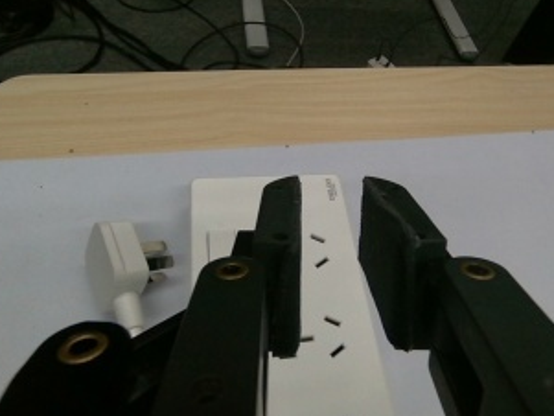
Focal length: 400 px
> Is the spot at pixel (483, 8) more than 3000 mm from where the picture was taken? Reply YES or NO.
NO.
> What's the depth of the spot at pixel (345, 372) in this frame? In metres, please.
Its depth is about 0.18 m.
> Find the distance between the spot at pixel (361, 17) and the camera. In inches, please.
That's 55 in.
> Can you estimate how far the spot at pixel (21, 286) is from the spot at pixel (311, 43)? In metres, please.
I get 1.24 m.
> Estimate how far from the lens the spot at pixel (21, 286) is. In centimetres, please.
I'd estimate 21 cm.
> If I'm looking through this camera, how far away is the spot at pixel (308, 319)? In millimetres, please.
Looks like 188 mm.
